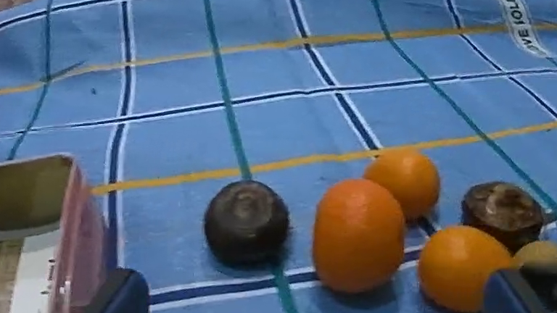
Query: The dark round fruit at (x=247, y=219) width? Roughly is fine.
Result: 4 cm.
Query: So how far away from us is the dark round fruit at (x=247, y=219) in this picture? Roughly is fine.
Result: 19 cm.
